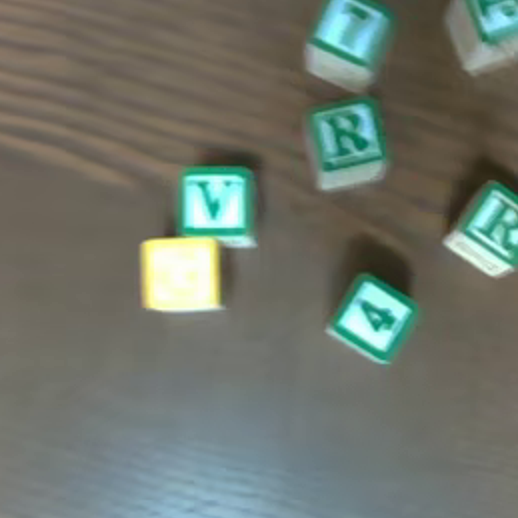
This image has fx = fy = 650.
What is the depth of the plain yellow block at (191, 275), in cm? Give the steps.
Actual size ≈ 3.3 cm
Opposite edges: (143, 275), (219, 275)
Size in pixels = 219 − 143 = 76 px
Depth = focal length × actual size ÷ size in pixels = 650 × 3.3 ÷ 76 = 28.2 cm
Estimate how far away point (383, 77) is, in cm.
31.5
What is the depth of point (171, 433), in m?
0.311
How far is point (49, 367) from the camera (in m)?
0.309
